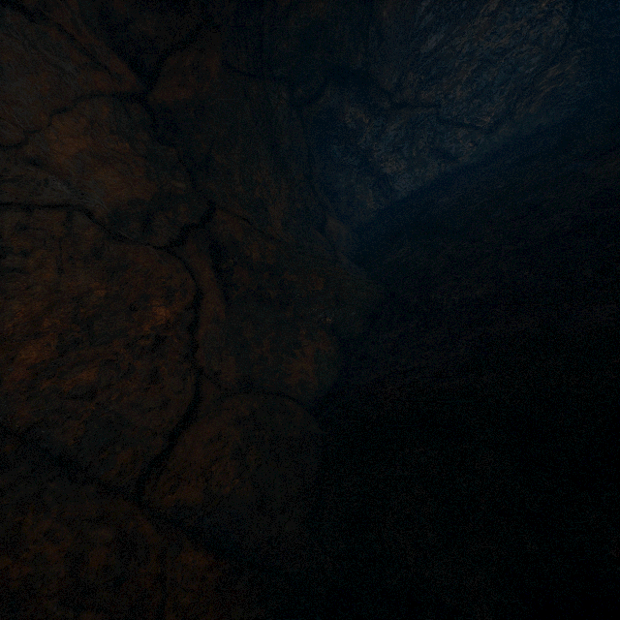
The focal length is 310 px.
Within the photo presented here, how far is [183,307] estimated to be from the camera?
2871 mm

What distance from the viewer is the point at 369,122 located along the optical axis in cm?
772

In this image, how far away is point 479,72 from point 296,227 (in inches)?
212

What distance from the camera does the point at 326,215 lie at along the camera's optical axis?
7574 millimetres

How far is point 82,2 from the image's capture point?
2.94 meters

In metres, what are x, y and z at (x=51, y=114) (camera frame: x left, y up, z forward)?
(2.26, 1.71, 2.71)

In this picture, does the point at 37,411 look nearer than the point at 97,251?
Yes

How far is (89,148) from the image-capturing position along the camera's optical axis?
300 centimetres

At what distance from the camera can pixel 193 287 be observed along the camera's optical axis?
3152 millimetres

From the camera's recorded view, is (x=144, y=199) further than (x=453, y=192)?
No

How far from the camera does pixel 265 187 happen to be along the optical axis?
570 cm

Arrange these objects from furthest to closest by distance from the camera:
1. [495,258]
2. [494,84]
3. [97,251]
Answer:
[494,84], [495,258], [97,251]

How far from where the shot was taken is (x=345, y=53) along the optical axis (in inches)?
246

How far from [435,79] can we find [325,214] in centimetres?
388

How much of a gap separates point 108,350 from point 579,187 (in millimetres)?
5400

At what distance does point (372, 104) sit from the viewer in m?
7.43

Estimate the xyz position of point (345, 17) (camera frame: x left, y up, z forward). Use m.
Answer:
(-0.66, 5.48, 5.82)

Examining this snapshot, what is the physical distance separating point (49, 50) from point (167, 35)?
1.47m

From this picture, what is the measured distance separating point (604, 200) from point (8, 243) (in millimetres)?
5340

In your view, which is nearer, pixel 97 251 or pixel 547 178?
pixel 97 251

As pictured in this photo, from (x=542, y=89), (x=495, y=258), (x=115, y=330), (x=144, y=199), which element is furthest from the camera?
(x=542, y=89)

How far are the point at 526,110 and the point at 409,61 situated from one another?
8.86ft

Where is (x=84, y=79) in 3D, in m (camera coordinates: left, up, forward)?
(2.16, 2.21, 2.97)
